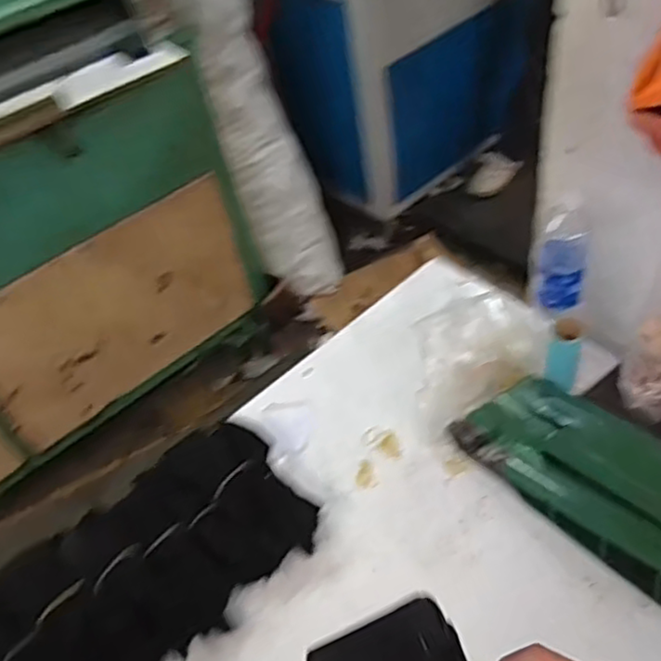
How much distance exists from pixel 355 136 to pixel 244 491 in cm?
179.6

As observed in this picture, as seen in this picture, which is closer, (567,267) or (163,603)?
(163,603)

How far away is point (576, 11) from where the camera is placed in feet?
3.514

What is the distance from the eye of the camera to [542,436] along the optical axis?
109.9 cm

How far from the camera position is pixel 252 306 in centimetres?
244.3

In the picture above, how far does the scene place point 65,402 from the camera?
6.762 feet

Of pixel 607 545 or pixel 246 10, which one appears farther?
pixel 246 10

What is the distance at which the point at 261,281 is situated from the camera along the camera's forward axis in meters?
2.341

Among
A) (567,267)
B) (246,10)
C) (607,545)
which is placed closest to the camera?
(607,545)

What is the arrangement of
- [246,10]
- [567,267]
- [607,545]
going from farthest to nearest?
[246,10] > [567,267] > [607,545]

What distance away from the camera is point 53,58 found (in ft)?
5.434

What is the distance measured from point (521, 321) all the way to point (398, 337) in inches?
10.24

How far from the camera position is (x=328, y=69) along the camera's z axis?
2.482m

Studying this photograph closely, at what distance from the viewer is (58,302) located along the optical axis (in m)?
1.945

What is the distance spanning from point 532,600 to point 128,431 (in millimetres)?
1569

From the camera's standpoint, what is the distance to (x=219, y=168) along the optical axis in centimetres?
202.1

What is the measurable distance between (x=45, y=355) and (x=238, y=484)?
1119 millimetres

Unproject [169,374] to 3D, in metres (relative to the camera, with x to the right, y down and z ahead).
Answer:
(-0.498, 0.166, 2.279)

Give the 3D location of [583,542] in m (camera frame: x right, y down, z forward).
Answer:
(0.377, 0.317, 0.940)

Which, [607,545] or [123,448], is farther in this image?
[123,448]

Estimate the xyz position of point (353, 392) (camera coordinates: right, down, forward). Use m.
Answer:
(0.049, 0.125, 1.275)

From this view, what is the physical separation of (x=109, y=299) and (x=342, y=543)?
124.6 cm

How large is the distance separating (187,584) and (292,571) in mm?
150
